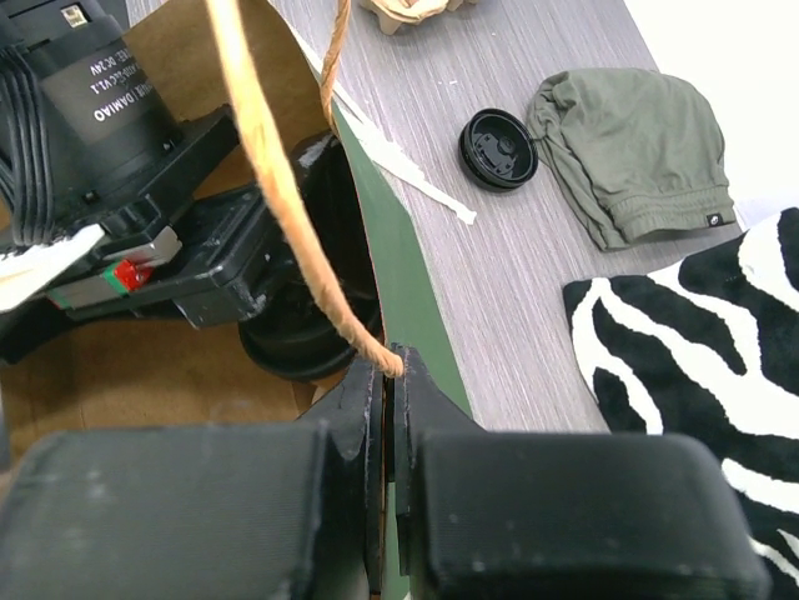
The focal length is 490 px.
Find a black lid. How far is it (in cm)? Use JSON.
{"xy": [497, 153], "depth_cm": 53.7}
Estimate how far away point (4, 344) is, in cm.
16.9
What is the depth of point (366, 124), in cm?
51.0
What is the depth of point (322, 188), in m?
0.19
